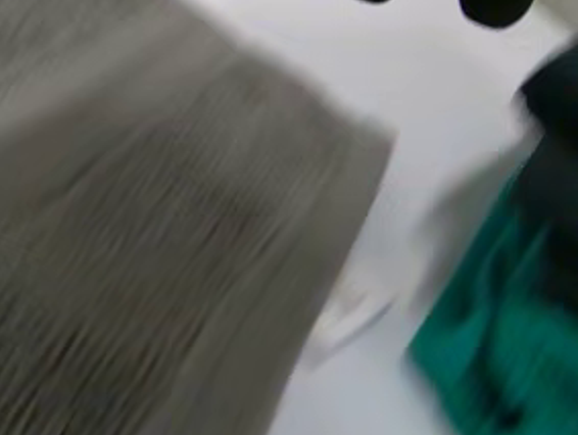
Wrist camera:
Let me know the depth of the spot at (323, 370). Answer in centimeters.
About 24.1 cm.
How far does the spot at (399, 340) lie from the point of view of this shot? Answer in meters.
About 0.272 m.
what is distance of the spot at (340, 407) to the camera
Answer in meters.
About 0.236 m.
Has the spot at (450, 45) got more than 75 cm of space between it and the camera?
Nope.
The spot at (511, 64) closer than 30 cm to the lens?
Nope.
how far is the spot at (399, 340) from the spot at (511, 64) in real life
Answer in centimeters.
About 31.3 cm.
